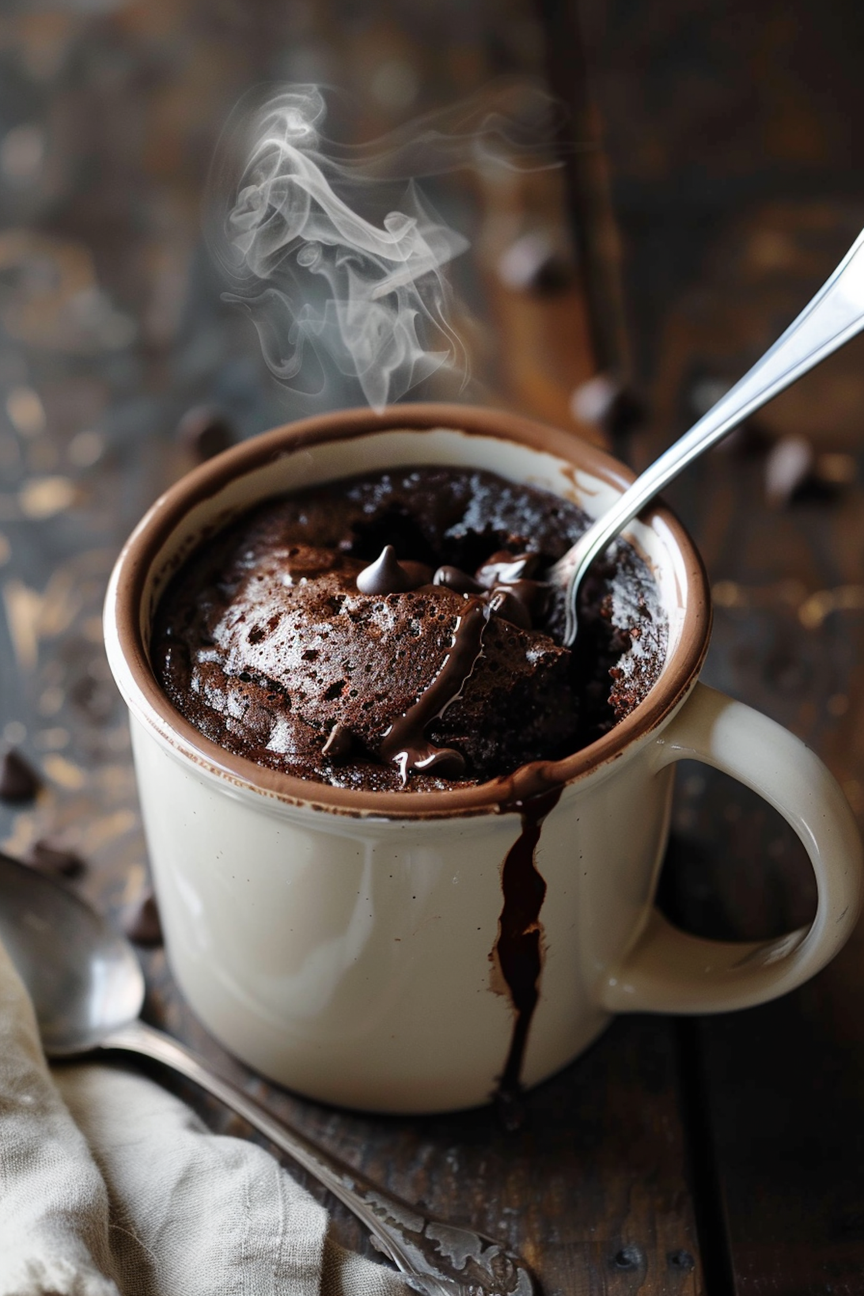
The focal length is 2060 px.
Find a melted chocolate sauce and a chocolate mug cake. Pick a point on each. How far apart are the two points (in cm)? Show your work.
Melted chocolate sauce: pixel (521, 944), depth ≈ 30.2 cm
Chocolate mug cake: pixel (403, 633), depth ≈ 30.6 cm
Offset across the image ≈ 4.9 cm
Depth offset = 30.6 − 30.2 = 0.4 cm
Straight-line distance = √(offset across the image² + depth offset²) = √(4.9² + 0.4²) = 4.9 cm
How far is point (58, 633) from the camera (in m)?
0.40
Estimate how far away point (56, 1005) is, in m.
0.34
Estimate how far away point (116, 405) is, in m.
0.44
